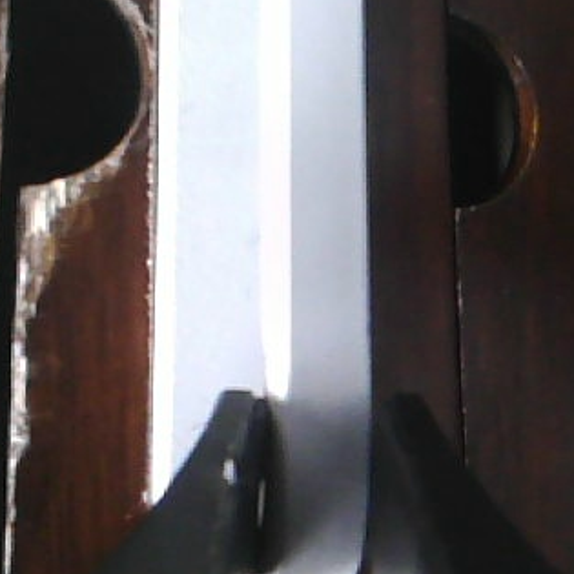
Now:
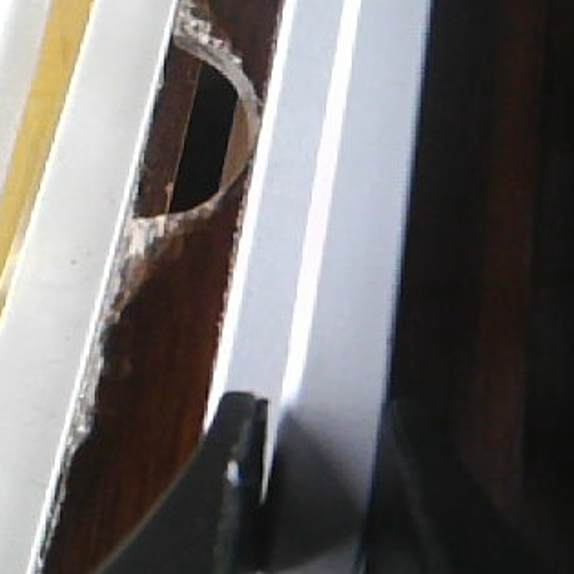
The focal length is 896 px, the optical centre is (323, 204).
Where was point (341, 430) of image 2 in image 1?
moved
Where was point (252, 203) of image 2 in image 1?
moved
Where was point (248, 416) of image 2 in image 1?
on the gripper
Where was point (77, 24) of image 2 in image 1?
out of view
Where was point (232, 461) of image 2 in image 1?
on the gripper
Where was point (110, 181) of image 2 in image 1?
out of view
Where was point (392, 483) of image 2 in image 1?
on the gripper
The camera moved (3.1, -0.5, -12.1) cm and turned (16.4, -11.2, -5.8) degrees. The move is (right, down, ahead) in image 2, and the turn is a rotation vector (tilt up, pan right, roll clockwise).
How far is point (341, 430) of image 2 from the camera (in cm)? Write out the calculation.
Same point in image 1: it moved, so can't triangulate
Estimated depth ≈ 10.2 cm
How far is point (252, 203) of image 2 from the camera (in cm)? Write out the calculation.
Same point in image 1: it moved, so can't triangulate
Estimated depth ≈ 13.3 cm
